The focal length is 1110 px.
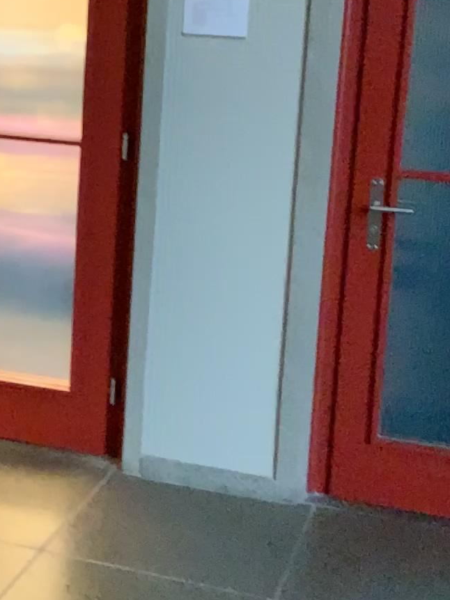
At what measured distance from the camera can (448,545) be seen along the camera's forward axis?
3.48m

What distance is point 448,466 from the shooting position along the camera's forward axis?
12.0ft

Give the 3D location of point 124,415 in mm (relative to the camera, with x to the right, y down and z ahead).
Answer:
(-343, 388, 3850)

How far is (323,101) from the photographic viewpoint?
347 centimetres

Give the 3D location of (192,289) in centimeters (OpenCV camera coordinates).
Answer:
(-11, -3, 367)

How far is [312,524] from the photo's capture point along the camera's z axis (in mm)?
3544

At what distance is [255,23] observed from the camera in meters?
3.42

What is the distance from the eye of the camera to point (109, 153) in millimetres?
3705

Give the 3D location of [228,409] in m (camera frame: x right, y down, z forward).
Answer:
(0.01, 0.36, 3.74)

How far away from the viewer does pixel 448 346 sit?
359cm

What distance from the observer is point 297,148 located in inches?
137

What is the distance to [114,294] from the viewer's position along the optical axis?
382 cm
